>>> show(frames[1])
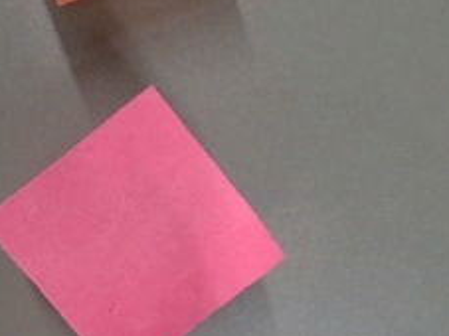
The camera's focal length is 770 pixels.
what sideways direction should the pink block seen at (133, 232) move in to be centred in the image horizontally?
right
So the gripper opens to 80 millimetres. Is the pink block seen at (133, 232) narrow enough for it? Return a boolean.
true
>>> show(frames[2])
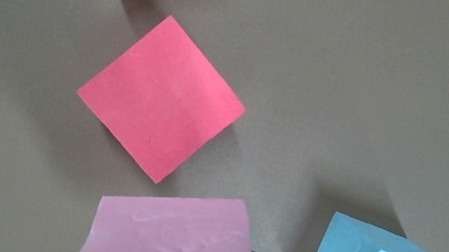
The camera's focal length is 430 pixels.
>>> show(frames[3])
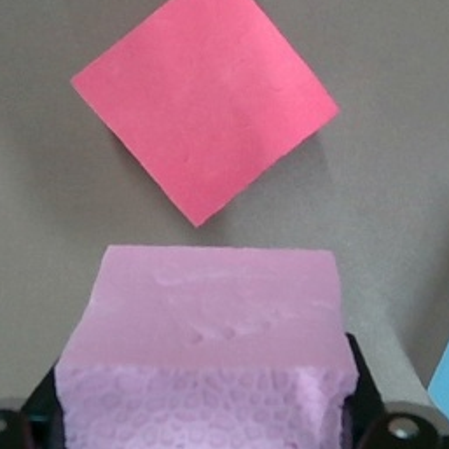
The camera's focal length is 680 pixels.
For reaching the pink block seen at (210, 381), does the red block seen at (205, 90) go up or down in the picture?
down
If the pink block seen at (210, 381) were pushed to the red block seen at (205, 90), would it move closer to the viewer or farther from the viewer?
farther
